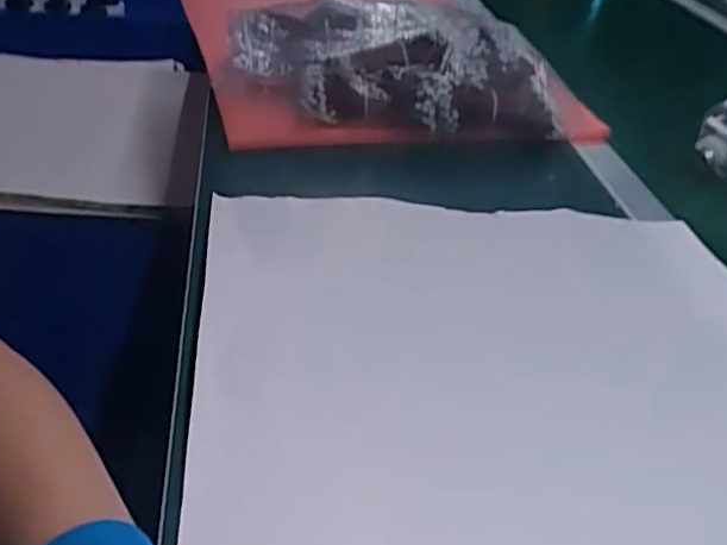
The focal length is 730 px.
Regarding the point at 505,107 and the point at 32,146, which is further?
the point at 32,146

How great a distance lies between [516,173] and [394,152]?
0.371 ft

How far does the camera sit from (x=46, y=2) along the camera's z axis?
1.726 metres

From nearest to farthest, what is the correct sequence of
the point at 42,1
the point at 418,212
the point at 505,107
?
1. the point at 418,212
2. the point at 505,107
3. the point at 42,1

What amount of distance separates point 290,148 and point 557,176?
0.786 ft

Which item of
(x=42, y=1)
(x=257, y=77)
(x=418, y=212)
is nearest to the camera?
(x=418, y=212)

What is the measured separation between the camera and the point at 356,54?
614mm

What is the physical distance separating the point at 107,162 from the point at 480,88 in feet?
2.594

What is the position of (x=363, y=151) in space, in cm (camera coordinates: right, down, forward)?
(0.0, -11.0, 66.4)

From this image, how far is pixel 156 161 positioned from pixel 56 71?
23.3 centimetres

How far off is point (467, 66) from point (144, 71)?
71.4 cm

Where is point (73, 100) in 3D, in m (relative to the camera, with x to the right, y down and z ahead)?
(-0.494, -0.293, 1.250)

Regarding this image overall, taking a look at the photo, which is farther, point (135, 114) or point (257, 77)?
point (135, 114)

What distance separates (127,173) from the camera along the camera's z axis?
124.3cm

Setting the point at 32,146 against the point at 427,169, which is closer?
the point at 427,169

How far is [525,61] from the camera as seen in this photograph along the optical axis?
701 mm

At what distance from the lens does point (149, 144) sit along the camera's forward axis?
4.009 ft

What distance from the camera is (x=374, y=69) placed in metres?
0.625

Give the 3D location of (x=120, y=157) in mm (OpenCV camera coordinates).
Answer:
(-410, -194, 1240)

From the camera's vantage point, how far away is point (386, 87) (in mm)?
647

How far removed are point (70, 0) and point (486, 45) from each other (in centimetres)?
136.0

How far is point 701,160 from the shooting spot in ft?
2.316

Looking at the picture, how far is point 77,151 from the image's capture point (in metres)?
1.274
